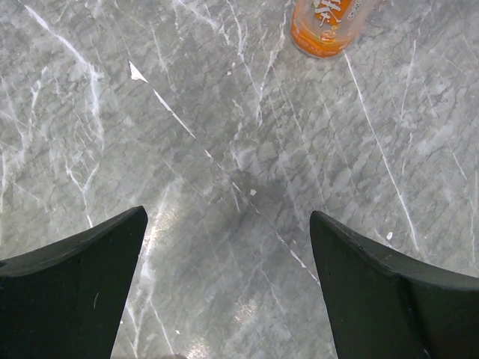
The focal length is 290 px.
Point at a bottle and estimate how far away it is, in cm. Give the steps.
Location: (325, 25)
Edge pixels: (291, 28), (360, 28)
Size in pixels = 360 - 291 = 69 px
Actual size ≈ 6.5 cm
Depth = focal length × actual size / size in pixels = 290 × 6.5 / 69 = 27.3 cm
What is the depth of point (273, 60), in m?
0.299
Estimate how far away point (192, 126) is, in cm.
28.3
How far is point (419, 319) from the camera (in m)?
0.060
